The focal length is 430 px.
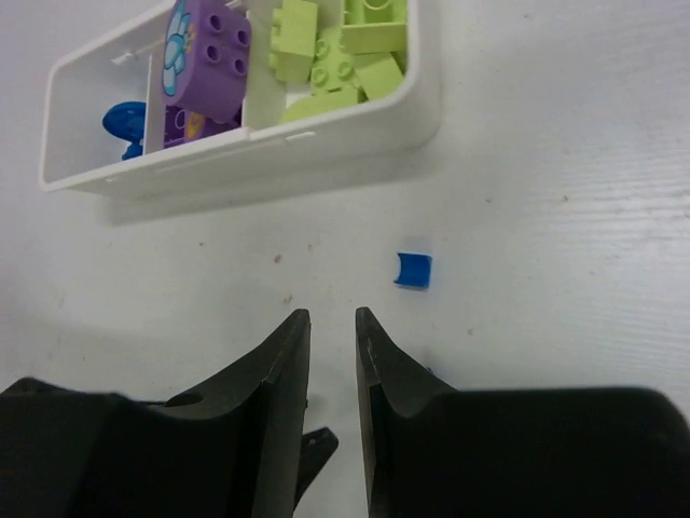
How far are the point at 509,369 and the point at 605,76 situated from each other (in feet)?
0.448

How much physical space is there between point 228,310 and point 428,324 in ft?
0.451

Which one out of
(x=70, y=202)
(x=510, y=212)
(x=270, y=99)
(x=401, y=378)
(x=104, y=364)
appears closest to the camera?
(x=401, y=378)

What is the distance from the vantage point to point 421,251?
21.9 centimetres

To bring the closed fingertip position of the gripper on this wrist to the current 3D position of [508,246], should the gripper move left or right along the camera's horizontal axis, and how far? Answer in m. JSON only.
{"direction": "right", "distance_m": 0.080}

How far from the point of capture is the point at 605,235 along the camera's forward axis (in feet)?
0.588

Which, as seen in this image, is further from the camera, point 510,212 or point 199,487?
point 510,212

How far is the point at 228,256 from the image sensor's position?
0.287 m

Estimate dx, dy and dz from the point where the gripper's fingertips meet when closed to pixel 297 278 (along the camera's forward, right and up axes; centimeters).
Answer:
(10.7, -2.5, 0.9)

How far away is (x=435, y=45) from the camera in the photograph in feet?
0.674

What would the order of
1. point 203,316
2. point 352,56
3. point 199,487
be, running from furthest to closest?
point 203,316, point 352,56, point 199,487

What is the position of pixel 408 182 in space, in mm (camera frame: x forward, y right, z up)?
(227, 32, 42)

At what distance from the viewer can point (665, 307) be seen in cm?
16.6

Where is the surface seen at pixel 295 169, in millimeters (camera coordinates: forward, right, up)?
(264, -32, 57)

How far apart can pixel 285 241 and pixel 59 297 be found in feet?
0.853

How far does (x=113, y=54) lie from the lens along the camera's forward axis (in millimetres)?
286

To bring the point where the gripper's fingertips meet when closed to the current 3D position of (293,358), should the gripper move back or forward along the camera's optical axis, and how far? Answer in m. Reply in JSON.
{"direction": "back", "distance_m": 0.030}

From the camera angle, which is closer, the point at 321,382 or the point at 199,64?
the point at 199,64

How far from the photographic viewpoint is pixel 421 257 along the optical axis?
21.4 centimetres

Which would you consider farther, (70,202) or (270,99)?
(70,202)

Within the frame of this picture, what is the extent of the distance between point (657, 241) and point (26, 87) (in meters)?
0.589

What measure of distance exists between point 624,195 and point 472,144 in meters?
0.071

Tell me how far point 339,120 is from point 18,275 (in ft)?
1.379

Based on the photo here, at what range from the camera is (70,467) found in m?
0.032

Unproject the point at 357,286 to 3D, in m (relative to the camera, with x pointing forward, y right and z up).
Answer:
(0.235, 0.006, -0.013)

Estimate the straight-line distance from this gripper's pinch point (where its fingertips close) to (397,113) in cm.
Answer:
9.1

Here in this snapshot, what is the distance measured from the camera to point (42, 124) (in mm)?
437
